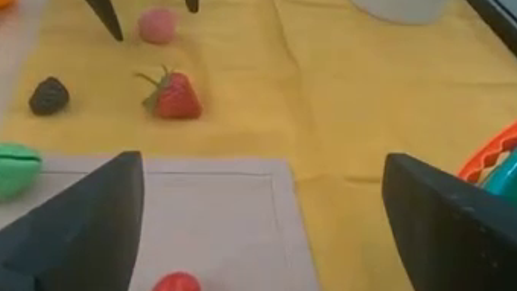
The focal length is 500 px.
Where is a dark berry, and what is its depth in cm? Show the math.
Position in the image: (49, 96)
Edge pixels: (33, 113), (62, 84)
Apparent size = sqrt((62 - 33)**2 + (113 - 84)**2) = 41 px
Actual size ~ 2.8 cm
Depth = focal length * actual size / apparent size = 500 * 2.8 / 41 = 34.1 cm
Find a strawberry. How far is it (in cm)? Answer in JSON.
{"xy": [175, 96], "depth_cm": 34.6}
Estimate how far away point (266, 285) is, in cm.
26.5
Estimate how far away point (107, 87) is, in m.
0.373
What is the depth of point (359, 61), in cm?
43.7
